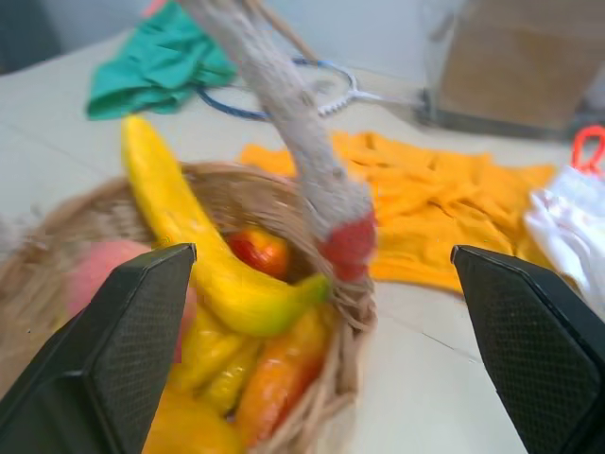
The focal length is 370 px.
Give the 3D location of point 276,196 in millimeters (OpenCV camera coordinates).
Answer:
(-14, -20, 251)

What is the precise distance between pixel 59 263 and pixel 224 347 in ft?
0.347

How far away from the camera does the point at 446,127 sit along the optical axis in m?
0.479

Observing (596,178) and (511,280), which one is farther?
(596,178)

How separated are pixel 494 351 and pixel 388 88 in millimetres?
554

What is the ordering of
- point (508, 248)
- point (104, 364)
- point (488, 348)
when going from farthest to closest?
point (508, 248) → point (488, 348) → point (104, 364)

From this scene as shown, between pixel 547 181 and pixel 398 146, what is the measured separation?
159mm

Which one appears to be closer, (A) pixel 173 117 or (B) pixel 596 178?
(B) pixel 596 178

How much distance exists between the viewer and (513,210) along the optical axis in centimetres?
34.8

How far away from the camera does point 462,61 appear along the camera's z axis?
0.422 metres

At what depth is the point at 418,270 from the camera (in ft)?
0.983

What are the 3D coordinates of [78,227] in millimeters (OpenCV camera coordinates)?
(-128, 1, 217)

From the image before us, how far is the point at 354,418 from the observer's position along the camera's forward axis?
0.774 ft

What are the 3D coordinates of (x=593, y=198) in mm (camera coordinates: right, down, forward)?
(240, -23, 299)

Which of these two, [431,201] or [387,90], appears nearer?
[431,201]

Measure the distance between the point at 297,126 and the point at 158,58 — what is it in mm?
505

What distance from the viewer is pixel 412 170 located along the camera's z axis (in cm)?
39.2

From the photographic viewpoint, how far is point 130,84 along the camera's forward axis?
0.493 metres

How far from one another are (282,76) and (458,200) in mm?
310

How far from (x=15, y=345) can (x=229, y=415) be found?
4.49 inches

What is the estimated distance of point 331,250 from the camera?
12.0 cm

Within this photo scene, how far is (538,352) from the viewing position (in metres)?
0.066

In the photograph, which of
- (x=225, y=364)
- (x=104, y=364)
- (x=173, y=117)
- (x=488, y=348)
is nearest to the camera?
(x=104, y=364)
